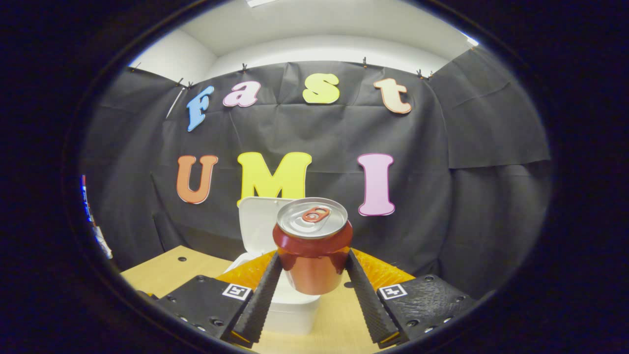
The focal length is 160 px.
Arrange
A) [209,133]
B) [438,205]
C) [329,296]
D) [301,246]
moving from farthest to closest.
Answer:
[209,133] > [438,205] > [329,296] > [301,246]

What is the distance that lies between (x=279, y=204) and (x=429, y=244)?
2.561 feet

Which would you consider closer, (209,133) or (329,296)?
(329,296)

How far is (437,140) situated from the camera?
60.7 centimetres

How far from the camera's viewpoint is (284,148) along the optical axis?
685 millimetres

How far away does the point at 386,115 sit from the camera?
2.131ft

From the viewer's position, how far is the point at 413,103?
62.0 cm

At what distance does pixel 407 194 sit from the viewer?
0.64 meters

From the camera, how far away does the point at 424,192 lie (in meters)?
0.62

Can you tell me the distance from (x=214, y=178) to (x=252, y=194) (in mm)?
230

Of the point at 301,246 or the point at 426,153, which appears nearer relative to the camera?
the point at 301,246

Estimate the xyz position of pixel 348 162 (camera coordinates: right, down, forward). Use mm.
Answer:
(136, -93, 670)

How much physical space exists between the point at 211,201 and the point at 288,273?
0.74 m

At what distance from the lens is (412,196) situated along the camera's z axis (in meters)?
0.64

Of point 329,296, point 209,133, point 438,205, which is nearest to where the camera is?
point 329,296

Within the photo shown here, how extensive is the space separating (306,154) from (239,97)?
1.875 ft

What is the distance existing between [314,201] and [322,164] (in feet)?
1.87

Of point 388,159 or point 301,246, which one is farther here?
point 388,159

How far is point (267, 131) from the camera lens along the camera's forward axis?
68.9 cm

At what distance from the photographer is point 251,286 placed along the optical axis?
6.9 cm

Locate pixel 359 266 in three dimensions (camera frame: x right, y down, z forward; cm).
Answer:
(3.2, 7.1, 9.8)

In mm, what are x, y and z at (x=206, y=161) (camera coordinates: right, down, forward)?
(-577, -121, 668)

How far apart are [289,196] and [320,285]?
57.7 centimetres
